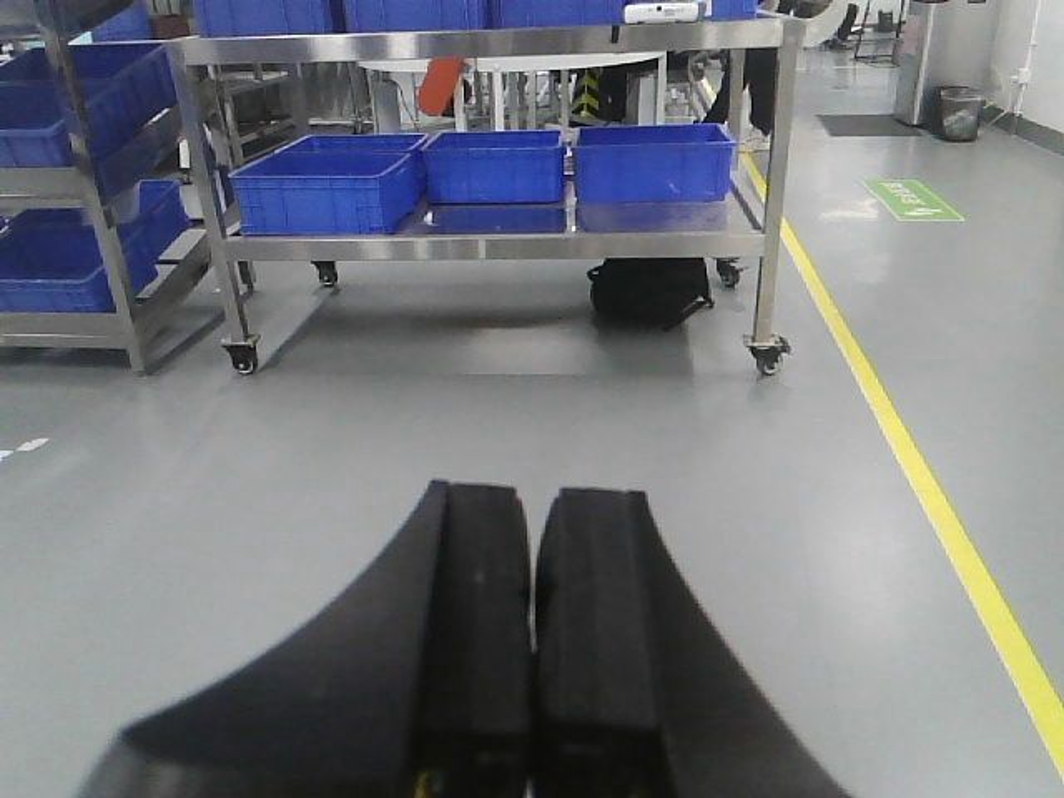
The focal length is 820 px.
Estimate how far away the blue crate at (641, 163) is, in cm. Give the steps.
Real size ≈ 43.8 cm
Opposite edges: (576, 165), (732, 161)
Size in the image = sqrt((732 - 576)^2 + (165 - 161)^2) = 156 px
Distance from the camera = focal length * real size / size in the image = 820 * 43.8 / 156 = 230.2 cm
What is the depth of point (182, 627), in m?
1.411
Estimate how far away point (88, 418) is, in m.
2.097
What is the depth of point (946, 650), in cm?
130.5
